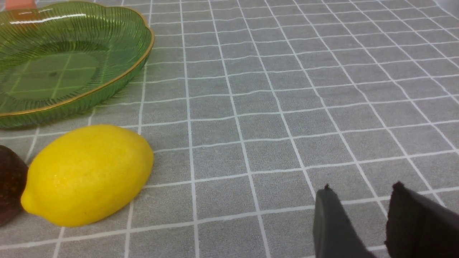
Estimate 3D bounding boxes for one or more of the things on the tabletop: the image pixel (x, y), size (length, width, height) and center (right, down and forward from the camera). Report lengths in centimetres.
- yellow lemon: [86, 175]; [8.2, 5.5, 5.6]; [-9.5, 3.7, 23.7] cm

